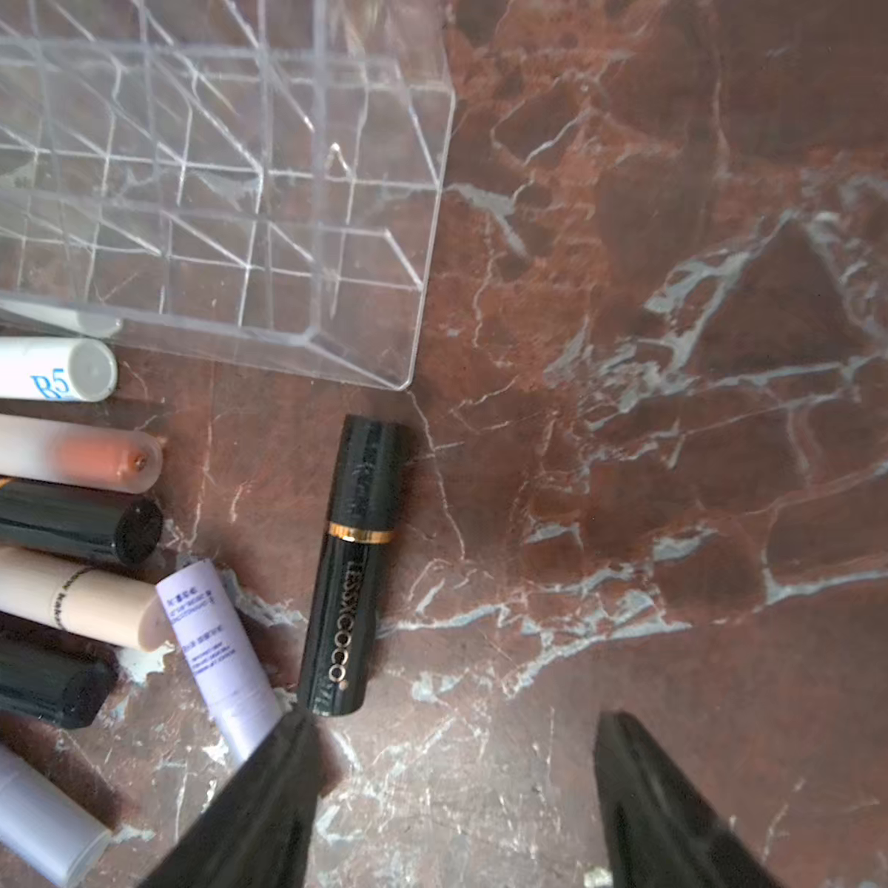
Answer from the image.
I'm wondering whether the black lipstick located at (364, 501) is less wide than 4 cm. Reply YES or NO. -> YES.
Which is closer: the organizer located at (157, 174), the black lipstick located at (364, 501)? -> The black lipstick.
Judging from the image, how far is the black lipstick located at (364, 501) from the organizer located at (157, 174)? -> 13 cm.
